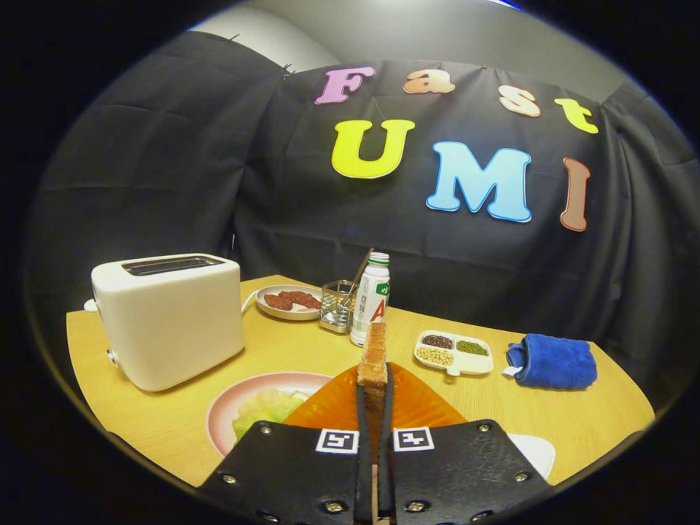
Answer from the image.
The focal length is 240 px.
Question: Camera distance of pixel x=505, y=277?
1. 16.4 centimetres
2. 32.2 centimetres
3. 63.5 centimetres
4. 125.0 centimetres
Answer: 3

Question: How far is it from pixel x=505, y=277 over to pixel x=320, y=122?
1. 144.2 centimetres
2. 285.9 centimetres
3. 102.4 centimetres
4. 203.0 centimetres
Answer: 3

Question: Give the depth of pixel x=304, y=187 relative to the camera.
1. 59.9 centimetres
2. 39.0 centimetres
3. 141.4 centimetres
4. 92.0 centimetres
Answer: 4

Question: Find the distance between pixel x=490, y=157 and the camera.
1. 63.1 centimetres
2. 32.6 centimetres
Answer: 1

Question: Farther one, pixel x=229, y=138 or pixel x=388, y=111?
1. pixel x=229, y=138
2. pixel x=388, y=111
Answer: 1

Question: Pixel x=490, y=157 and pixel x=229, y=138: distance?
1. 112.4 centimetres
2. 53.6 centimetres
3. 235.8 centimetres
4. 25.5 centimetres
Answer: 1

Question: Distance of pixel x=203, y=242 from the lens?
1. 56.1 centimetres
2. 96.4 centimetres
Answer: 2

Question: Tell me if pixel x=320, y=122 is beyond 50 centimetres from the camera.
1. No
2. Yes
Answer: 2

